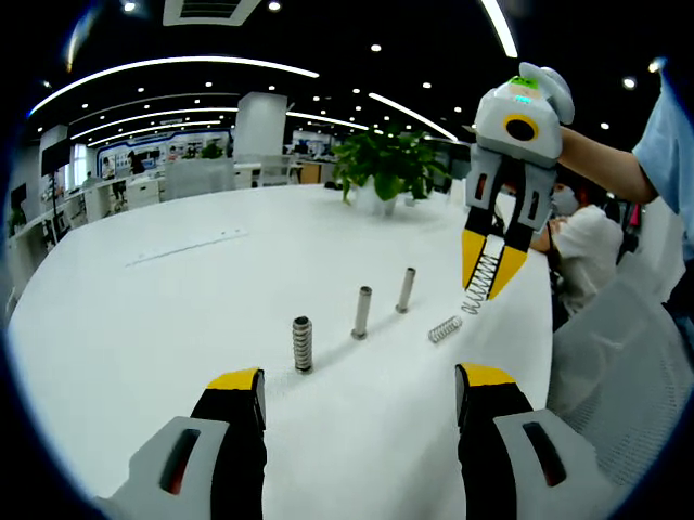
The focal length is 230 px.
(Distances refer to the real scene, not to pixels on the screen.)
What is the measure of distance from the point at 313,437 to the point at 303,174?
186.64 inches

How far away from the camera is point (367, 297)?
21.3 centimetres

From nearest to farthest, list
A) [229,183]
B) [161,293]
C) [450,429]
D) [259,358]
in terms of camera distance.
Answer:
[450,429]
[259,358]
[161,293]
[229,183]

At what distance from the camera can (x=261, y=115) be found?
419.9 cm

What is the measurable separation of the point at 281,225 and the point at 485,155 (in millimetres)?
467

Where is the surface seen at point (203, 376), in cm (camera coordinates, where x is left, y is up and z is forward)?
(13.7, -10.2, 15.4)

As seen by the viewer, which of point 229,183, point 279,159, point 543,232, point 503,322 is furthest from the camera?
point 279,159

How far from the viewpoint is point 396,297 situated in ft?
1.036

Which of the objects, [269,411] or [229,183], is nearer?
[269,411]

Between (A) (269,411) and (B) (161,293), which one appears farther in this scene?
(B) (161,293)

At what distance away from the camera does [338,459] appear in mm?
116

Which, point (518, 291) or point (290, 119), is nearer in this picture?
point (518, 291)

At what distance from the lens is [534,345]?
233mm

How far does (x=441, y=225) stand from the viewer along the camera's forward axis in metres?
0.733

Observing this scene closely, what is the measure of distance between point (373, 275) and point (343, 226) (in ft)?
0.801

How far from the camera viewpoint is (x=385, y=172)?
0.616 m

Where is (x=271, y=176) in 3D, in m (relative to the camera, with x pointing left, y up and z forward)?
(1.171, 1.206, 2.872)

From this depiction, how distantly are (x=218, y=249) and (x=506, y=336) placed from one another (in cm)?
49.5

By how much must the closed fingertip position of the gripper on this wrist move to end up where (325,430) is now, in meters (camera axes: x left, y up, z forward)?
(0.026, -0.066, 0.022)

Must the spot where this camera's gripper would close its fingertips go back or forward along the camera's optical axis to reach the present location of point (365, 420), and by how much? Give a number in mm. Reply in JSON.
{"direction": "forward", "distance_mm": 34}

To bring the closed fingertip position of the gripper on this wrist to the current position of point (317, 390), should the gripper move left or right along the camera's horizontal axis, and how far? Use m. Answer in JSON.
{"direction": "left", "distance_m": 0.036}

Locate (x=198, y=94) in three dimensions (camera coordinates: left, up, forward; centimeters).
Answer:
(379.1, 406.0, 340.7)

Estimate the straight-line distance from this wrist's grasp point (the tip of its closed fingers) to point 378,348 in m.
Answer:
0.115

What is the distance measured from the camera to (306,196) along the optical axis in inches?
35.20

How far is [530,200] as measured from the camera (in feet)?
0.482

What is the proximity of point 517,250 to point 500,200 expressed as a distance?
133.0cm

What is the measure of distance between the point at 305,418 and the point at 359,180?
2.177ft
